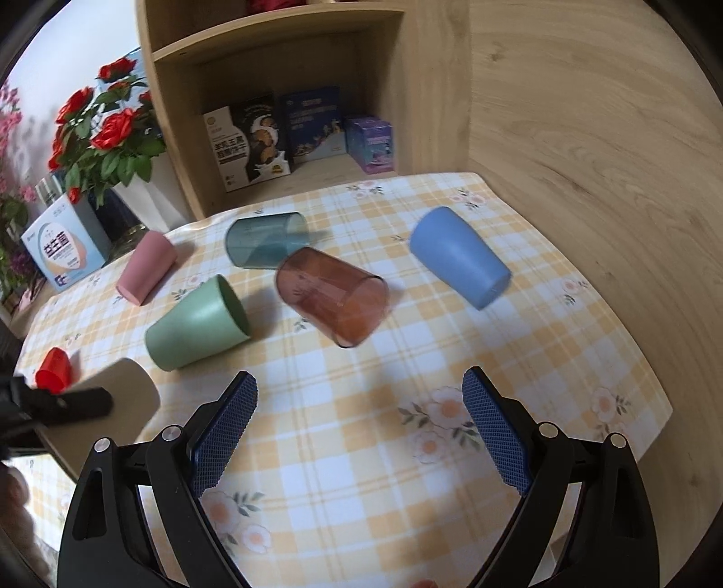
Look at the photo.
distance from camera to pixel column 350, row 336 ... 247 mm
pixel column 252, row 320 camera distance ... 294 mm
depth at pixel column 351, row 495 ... 169 mm
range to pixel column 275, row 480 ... 180 mm
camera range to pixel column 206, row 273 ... 362 mm
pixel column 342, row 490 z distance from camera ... 173 mm
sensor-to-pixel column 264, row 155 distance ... 579 mm
